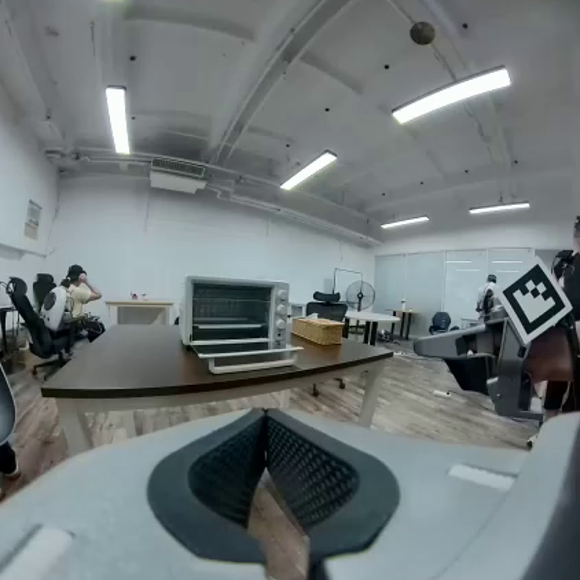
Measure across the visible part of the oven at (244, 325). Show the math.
Real span ≈ 43.3 cm
Edge pixels: (180, 325), (289, 325)
Span in pixels = 289 − 180 = 109 px
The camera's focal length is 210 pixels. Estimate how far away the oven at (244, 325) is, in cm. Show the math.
Depth = focal length × real span ÷ span in pixels = 210 × 43.3 ÷ 109 = 83.4 cm
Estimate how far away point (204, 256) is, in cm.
405.2
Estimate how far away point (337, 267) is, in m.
5.633
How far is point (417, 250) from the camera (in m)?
5.028
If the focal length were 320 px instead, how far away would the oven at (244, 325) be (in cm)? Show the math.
Depth = focal length × real span ÷ span in pixels = 320 × 43.3 ÷ 109 = 127.1 cm
